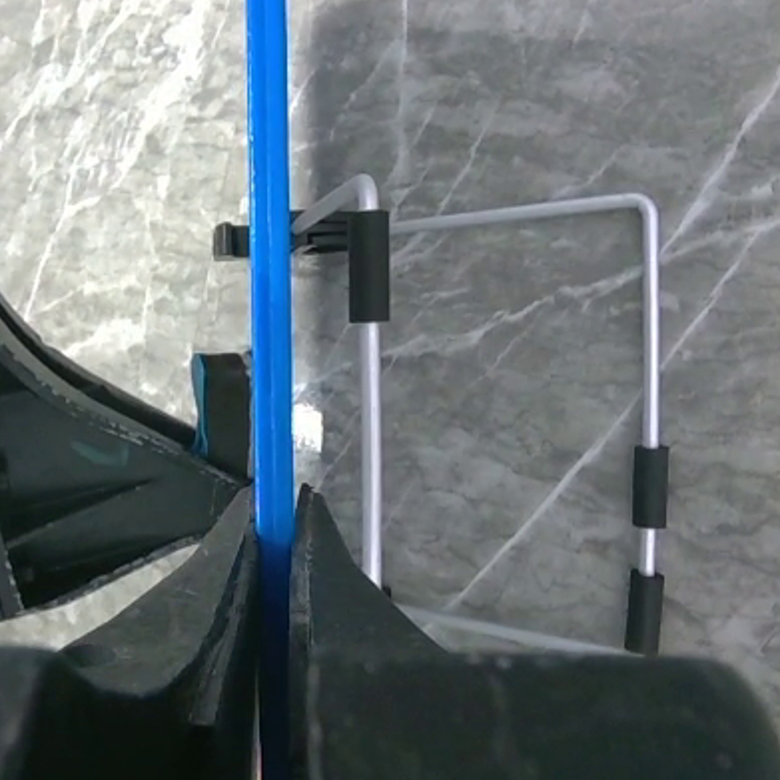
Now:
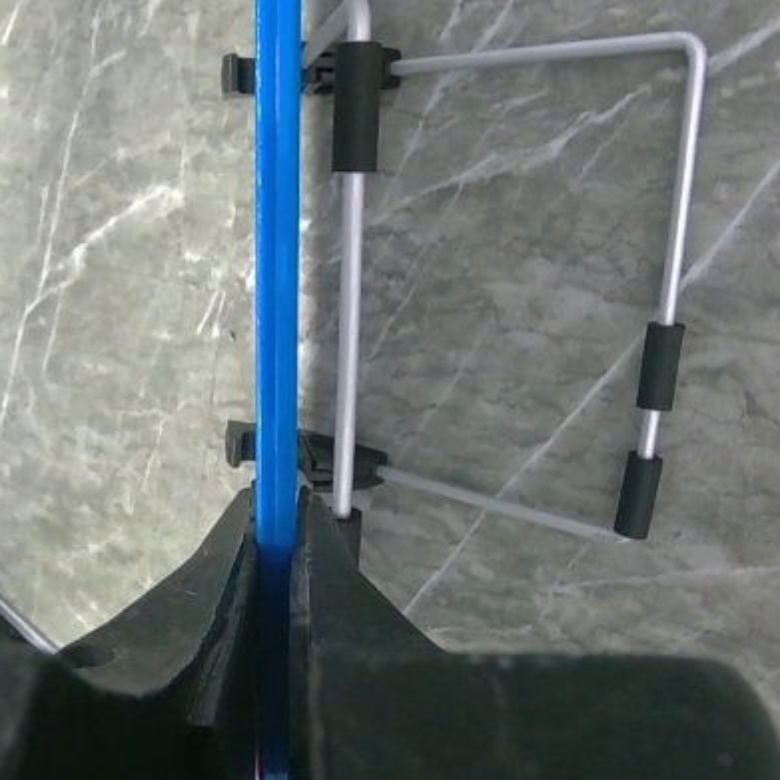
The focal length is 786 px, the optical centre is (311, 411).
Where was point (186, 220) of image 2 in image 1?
[145, 355]
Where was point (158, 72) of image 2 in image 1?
[128, 221]
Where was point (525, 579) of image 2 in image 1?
hidden
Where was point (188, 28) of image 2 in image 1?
[158, 188]
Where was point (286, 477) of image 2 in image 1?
moved
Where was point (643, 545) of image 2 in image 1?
hidden
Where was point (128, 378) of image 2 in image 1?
hidden
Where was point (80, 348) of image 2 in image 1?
hidden
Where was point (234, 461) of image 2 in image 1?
hidden
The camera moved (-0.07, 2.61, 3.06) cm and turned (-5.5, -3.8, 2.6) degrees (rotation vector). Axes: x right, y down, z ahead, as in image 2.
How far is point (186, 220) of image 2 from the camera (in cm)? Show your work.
In image 1: (145, 355)
Lens distortion: small
Without the rotation = (145, 355) rotated by (5.5, 3.8, -2.6) degrees = (193, 286)
Parallax in y = 286 − 220 = 66 px
Pixels from centre = 286 − 411 = -125 px
Depth = (focal length × move down − pixels from centre × move ahead) ÷ parallax = (786 × 2.61 − (-125) × 3.06) ÷ 66 = (2051.46 − (-382.5)) ÷ 66 = 2433.96 ÷ 66 = 36.9 cm
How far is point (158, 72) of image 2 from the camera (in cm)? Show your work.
In image 1: (128, 221)
Lens distortion: small
Without the rotation = (128, 221) rotated by (5.5, 3.8, -2.6) degrees = (168, 150)
Parallax in y = 150 − 72 = 78 px
Pixels from centre = 150 − 411 = -261 px
Depth = (focal length × move down − pixels from centre × move ahead) ÷ parallax = (786 × 2.61 − (-261) × 3.06) ÷ 78 = (2051.46 − (-798.66)) ÷ 78 = 2850.12 ÷ 78 = 36.5 cm
